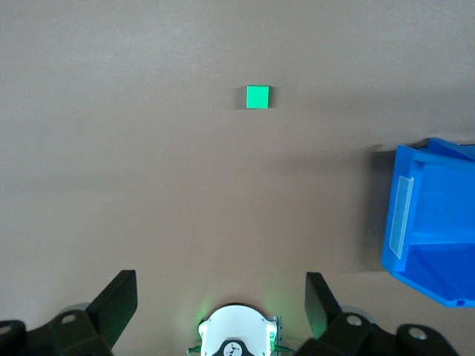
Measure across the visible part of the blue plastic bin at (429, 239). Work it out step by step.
Physical size ~ 25.6 cm
Edges: (428, 146), (428, 295)
Apparent size = 295 - 146 = 149 px
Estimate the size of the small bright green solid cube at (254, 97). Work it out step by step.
Physical size ~ 3.6 cm
Edges: (246, 97), (269, 97)
Apparent size = 269 - 246 = 23 px
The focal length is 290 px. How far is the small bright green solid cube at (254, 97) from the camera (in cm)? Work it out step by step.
Distance from the camera = focal length * physical size / apparent size = 290 * 3.6 / 23 = 45.4 cm
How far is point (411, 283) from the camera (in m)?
0.506
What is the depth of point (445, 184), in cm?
53.4
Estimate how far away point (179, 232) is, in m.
0.610
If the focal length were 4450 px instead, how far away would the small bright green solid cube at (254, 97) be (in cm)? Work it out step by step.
Distance from the camera = focal length * physical size / apparent size = 4450 * 3.6 / 23 = 696.5 cm
